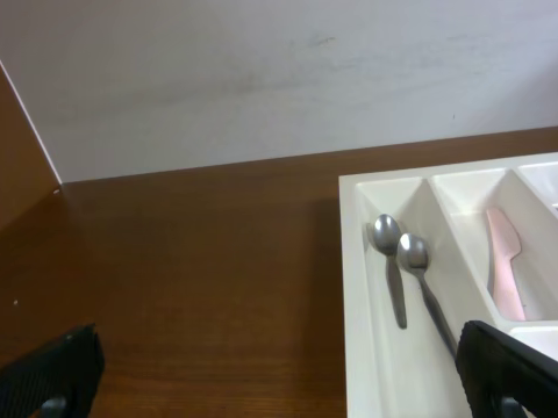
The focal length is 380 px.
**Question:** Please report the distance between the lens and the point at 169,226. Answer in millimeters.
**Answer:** Approximately 504 millimeters.

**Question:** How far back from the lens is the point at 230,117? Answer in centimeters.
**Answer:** Approximately 61.5 centimeters.

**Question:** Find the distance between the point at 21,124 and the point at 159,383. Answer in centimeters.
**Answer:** Approximately 59.1 centimeters.

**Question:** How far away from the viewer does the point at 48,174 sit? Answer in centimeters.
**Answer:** Approximately 70.9 centimeters.

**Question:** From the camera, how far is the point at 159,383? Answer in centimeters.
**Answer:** Approximately 29.2 centimeters.

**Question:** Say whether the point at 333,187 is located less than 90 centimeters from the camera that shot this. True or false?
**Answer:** True.

